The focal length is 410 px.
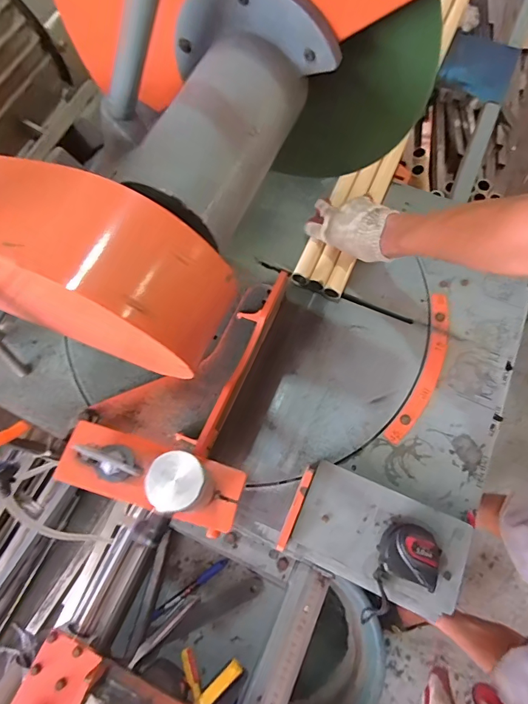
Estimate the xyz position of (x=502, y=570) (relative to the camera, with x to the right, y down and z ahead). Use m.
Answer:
(0.650, 0.597, 1.130)

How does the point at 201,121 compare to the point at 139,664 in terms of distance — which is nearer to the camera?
the point at 201,121

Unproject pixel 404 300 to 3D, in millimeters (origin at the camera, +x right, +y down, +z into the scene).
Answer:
(220, -81, 650)

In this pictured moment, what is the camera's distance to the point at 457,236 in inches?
17.60

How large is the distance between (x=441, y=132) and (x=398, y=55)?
1412mm

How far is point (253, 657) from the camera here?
573 mm

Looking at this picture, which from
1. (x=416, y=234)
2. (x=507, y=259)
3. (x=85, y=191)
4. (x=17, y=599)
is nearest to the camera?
(x=85, y=191)

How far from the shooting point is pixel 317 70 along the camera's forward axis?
30.3 centimetres

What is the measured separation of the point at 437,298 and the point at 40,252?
58.4 cm

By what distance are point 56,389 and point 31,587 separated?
35.35 inches

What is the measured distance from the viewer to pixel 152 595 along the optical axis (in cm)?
58.7

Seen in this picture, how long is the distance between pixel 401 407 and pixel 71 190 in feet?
1.67

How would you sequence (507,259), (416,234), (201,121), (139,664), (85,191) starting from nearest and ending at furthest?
(85,191) < (201,121) < (507,259) < (416,234) < (139,664)

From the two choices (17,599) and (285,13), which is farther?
(17,599)

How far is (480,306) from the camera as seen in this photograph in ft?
2.12

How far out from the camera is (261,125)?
0.29m

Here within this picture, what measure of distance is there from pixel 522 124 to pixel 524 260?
161.4 centimetres

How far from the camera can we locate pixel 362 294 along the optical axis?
65.4 cm

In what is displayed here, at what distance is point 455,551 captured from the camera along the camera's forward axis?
50.0cm

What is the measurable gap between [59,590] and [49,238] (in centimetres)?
118.5

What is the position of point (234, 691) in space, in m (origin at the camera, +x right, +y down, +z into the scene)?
(-0.039, 0.451, 0.551)

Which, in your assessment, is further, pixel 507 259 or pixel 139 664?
pixel 139 664

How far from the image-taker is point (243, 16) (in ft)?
0.95
